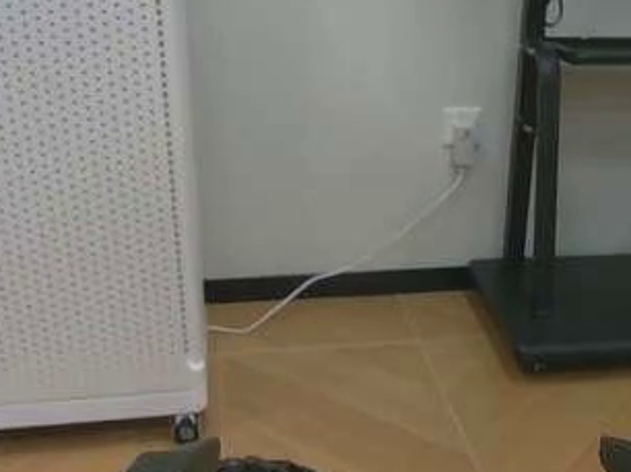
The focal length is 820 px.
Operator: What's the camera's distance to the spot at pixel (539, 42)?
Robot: 1.564 m.
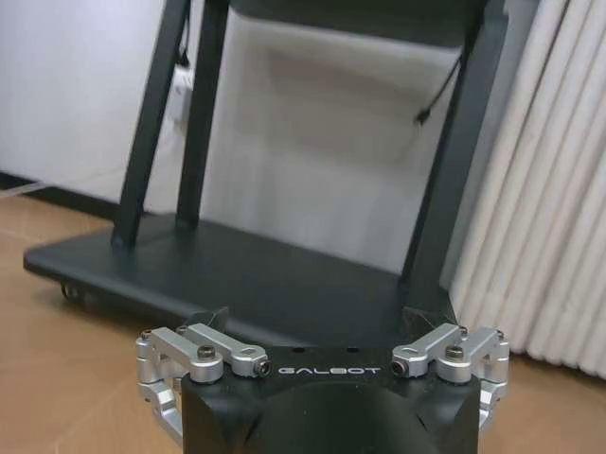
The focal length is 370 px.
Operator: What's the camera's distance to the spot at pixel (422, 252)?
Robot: 0.555 m.
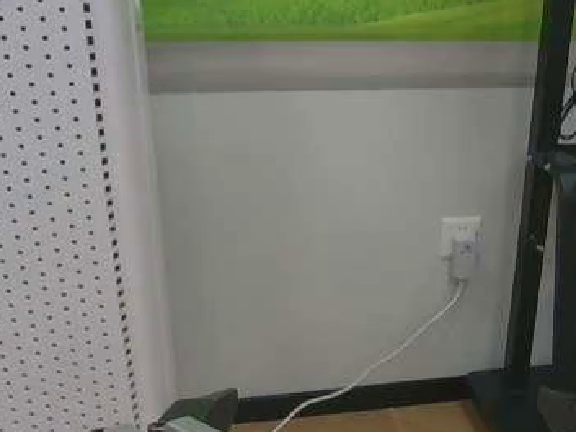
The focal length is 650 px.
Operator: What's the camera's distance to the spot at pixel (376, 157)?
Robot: 1.228 m.
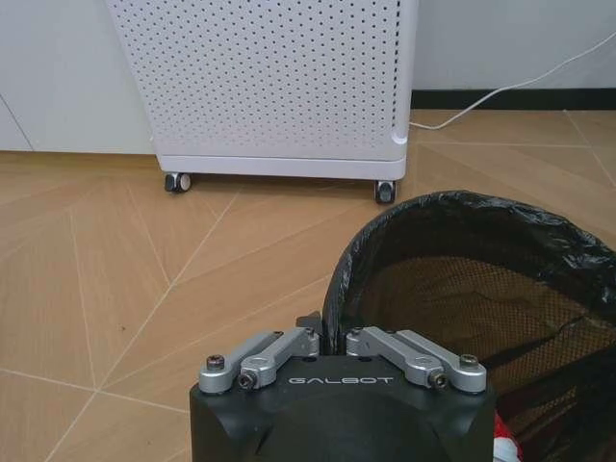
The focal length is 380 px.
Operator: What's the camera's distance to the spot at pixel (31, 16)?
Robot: 0.760 m.
